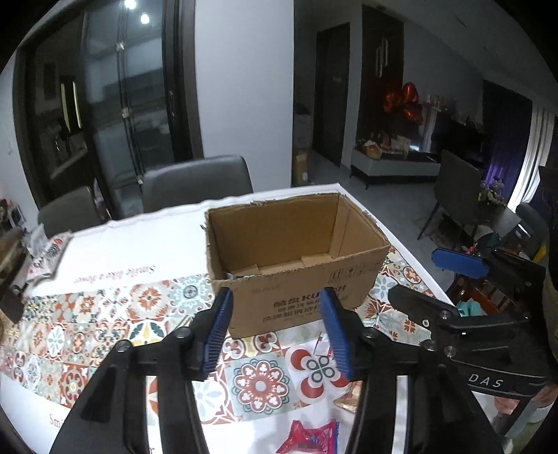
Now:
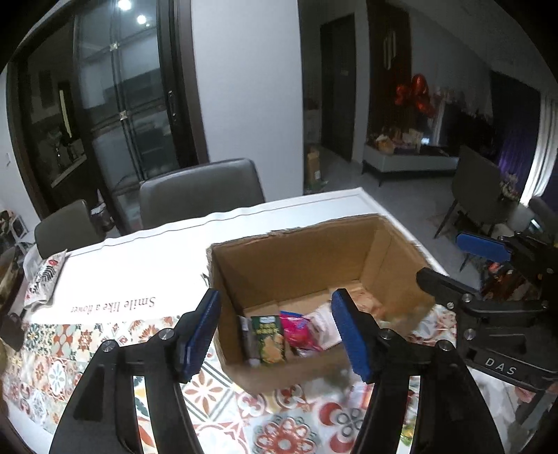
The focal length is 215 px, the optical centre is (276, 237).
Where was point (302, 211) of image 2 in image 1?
hidden
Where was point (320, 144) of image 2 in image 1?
[311, 148]
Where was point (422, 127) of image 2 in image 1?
[411, 134]
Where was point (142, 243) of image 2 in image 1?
[144, 225]
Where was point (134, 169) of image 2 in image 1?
[132, 164]
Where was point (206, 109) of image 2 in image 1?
[203, 110]
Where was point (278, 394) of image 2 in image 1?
[256, 340]
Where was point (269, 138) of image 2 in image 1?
[260, 140]
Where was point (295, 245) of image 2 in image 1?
[272, 214]
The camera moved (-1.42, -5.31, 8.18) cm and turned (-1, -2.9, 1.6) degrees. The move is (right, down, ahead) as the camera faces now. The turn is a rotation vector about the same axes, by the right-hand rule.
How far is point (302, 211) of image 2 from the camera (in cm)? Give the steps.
In image 1: hidden, so can't triangulate
Depth ≈ 55.3 cm
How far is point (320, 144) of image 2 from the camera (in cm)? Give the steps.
In image 1: (311, 148)
Lens distortion: too large to triangulate
Depth ≈ 330.0 cm
